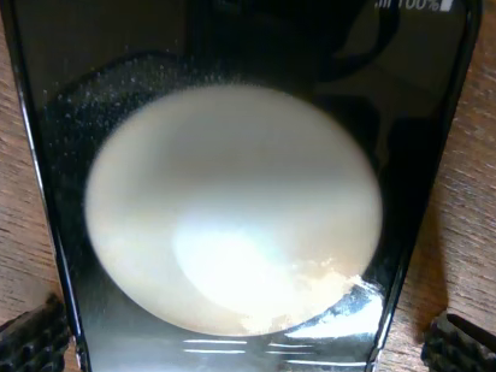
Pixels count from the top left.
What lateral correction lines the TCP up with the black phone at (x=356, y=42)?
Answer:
right by 1.8 centimeters
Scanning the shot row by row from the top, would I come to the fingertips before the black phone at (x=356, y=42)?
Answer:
no
